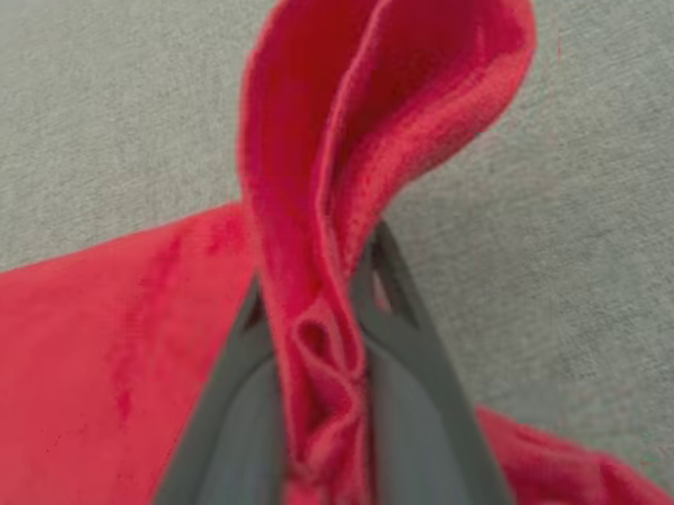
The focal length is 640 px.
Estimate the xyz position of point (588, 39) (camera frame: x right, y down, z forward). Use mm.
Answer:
(83, -70, 209)

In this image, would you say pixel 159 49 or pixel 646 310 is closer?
pixel 646 310

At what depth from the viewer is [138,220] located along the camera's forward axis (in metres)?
0.23

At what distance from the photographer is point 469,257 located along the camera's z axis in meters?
0.19

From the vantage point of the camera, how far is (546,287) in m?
0.18

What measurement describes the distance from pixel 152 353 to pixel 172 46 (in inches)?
5.93

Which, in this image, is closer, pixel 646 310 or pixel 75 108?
pixel 646 310

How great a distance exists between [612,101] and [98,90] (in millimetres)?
215

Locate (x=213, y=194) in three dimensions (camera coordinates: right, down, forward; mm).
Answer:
(-44, -21, 229)

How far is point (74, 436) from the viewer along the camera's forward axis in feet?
0.64

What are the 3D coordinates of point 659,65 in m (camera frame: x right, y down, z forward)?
(0.100, -0.058, 0.196)

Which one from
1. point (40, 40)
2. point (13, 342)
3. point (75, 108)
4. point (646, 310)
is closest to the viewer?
point (646, 310)

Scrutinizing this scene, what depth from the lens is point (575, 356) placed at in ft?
0.56

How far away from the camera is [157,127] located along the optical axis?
25.6 centimetres

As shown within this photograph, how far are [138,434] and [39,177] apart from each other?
0.441ft

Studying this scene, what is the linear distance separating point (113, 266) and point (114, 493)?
72mm

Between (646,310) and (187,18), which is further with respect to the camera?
(187,18)

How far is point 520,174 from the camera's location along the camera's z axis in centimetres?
19.5

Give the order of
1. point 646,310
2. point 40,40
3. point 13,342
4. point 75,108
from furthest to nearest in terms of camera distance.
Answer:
point 40,40, point 75,108, point 13,342, point 646,310

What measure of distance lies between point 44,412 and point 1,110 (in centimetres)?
17.5

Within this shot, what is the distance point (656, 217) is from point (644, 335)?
1.31 inches

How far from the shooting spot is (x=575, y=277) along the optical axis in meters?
0.18

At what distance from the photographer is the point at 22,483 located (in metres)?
0.19
